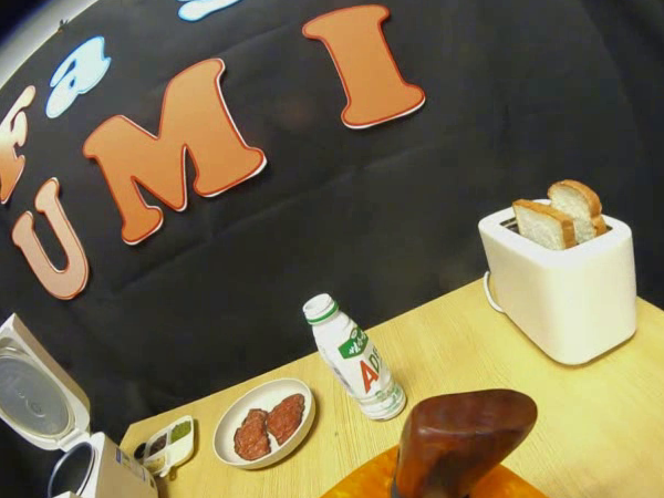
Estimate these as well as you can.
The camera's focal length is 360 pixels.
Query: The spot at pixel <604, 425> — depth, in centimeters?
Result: 21.8
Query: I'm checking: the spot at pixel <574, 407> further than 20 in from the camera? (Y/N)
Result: N.
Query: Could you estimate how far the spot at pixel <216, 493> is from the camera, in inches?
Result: 15.4
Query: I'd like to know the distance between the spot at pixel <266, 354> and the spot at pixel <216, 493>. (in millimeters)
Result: 386
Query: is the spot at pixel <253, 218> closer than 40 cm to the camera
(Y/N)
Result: N.
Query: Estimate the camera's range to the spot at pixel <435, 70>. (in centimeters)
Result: 58.1
